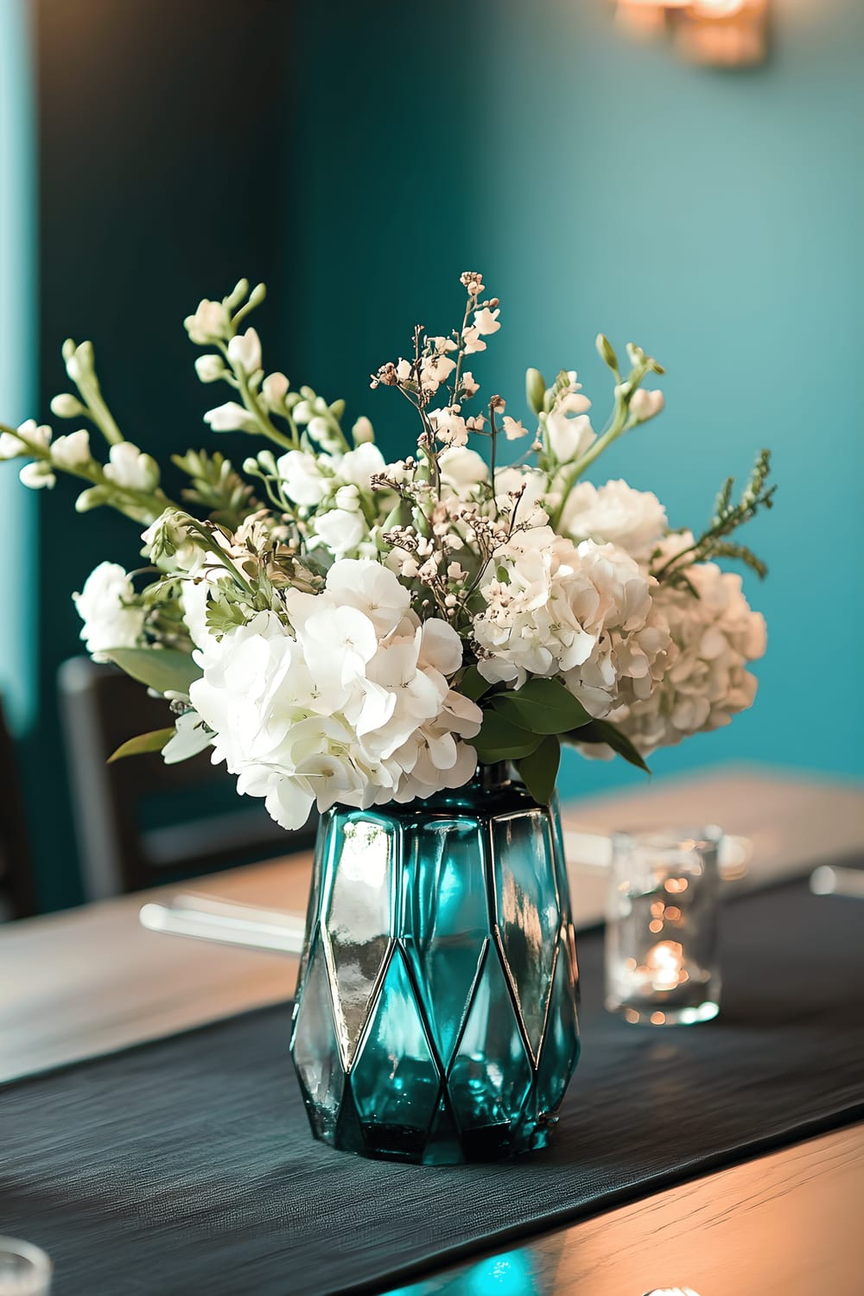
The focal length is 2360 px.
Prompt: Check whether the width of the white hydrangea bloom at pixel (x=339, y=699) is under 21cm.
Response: yes

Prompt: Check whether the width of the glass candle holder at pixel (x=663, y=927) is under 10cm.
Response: yes

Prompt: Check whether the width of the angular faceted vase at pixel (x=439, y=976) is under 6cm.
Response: no

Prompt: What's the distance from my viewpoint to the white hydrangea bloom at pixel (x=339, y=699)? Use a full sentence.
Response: Along the camera's viewing axis, the white hydrangea bloom at pixel (x=339, y=699) is 110.3cm out.

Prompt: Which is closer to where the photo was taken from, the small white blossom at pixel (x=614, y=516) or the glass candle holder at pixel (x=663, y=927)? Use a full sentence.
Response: Checking the small white blossom at pixel (x=614, y=516) against the glass candle holder at pixel (x=663, y=927), the one with less depth is the small white blossom.

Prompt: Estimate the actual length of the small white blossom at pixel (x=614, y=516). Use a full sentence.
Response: In real life, the small white blossom at pixel (x=614, y=516) is about 5.7cm long.

